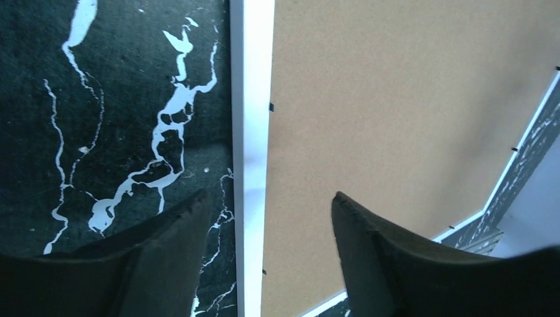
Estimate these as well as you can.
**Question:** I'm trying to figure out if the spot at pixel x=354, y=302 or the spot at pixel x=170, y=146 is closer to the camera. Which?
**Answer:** spot at pixel x=354, y=302

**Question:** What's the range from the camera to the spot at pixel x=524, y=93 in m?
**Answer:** 0.335

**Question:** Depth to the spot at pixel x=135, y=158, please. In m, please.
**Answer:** 0.141

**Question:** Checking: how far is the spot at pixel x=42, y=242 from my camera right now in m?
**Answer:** 0.137

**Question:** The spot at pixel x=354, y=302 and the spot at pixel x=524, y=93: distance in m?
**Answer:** 0.378

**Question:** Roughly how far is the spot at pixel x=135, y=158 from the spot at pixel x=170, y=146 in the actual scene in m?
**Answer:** 0.018

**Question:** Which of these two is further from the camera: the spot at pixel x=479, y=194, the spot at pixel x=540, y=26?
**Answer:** spot at pixel x=479, y=194

